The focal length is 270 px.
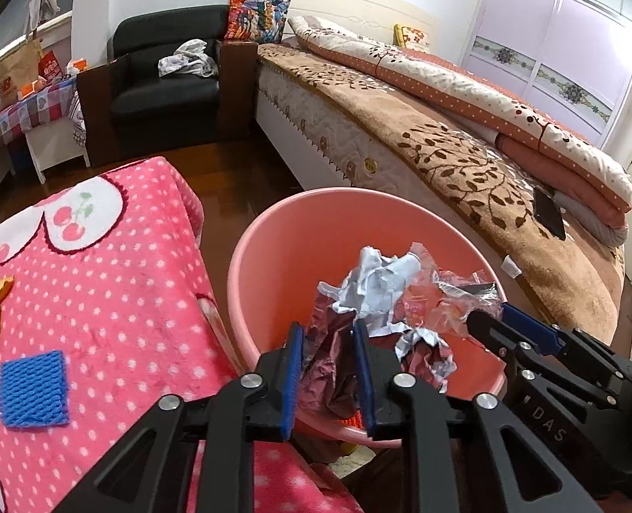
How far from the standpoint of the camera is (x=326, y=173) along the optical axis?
31.00 inches

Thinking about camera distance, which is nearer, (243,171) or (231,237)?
(231,237)

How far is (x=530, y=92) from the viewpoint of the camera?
5.369 feet

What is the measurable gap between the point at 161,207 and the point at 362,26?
86.88 inches

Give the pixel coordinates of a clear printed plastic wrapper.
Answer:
(442, 308)

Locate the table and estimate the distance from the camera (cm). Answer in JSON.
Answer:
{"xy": [117, 322], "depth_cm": 16.5}

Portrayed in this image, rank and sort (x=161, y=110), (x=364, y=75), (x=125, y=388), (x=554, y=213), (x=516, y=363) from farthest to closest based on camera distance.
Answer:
(x=161, y=110)
(x=364, y=75)
(x=554, y=213)
(x=125, y=388)
(x=516, y=363)

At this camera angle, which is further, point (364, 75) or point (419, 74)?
point (364, 75)

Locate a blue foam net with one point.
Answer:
(33,388)

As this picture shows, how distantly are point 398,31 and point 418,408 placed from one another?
8.200 feet

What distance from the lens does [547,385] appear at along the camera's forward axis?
74mm

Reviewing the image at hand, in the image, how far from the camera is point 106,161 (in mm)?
1056

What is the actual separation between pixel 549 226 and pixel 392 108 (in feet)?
1.48

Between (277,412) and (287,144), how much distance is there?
106.1cm

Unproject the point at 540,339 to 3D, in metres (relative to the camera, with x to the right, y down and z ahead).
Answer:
(0.144, 0.054, 0.127)

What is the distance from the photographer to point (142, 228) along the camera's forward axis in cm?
21.9

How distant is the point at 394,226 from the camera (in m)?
0.28

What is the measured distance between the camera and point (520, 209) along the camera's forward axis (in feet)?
1.16

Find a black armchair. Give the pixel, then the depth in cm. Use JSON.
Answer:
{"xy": [166, 73], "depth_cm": 101.7}

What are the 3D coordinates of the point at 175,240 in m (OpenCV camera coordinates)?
(-0.129, -0.015, 0.229)

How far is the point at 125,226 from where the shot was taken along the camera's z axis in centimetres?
22.0

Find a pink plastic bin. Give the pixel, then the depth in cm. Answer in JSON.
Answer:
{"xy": [282, 250], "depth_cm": 24.4}
